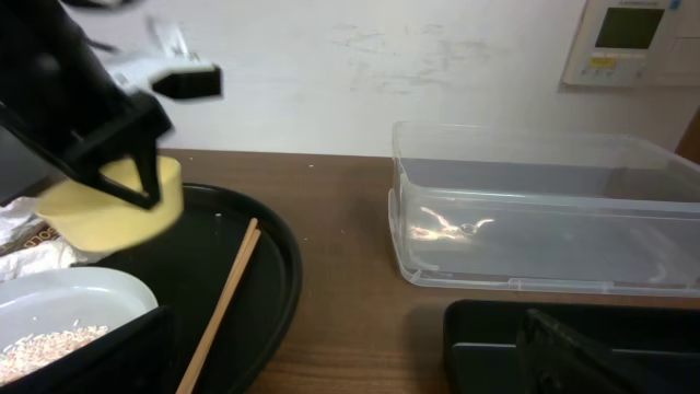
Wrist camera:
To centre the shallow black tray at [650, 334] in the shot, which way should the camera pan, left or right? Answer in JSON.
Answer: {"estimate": "right"}
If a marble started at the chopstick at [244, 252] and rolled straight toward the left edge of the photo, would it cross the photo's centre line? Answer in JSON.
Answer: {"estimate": "no"}
